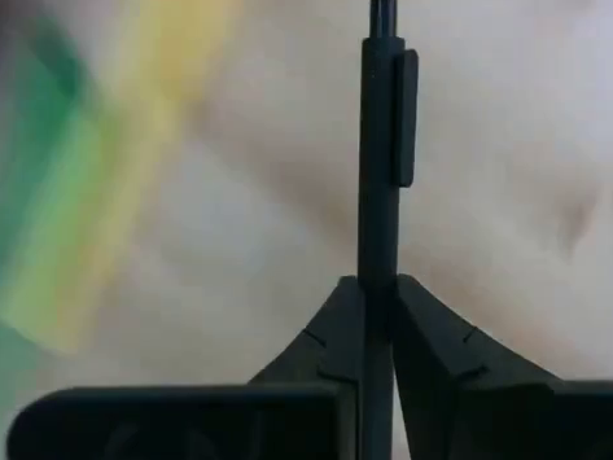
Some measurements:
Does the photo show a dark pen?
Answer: Yes.
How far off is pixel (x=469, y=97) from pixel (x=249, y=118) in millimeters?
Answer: 80 millimetres.
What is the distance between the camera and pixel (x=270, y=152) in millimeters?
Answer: 151 millimetres.
